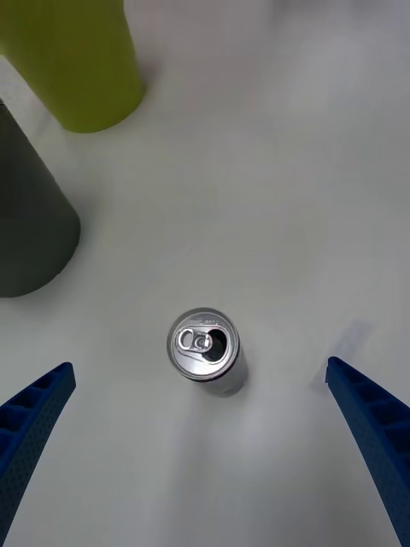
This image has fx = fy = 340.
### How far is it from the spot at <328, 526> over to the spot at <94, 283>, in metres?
0.324

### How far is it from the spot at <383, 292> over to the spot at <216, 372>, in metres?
0.203

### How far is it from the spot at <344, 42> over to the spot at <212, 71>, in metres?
0.204

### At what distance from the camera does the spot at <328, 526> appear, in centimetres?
25.9

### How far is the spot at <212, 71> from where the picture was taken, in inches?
21.0

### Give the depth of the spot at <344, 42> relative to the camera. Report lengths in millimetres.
505

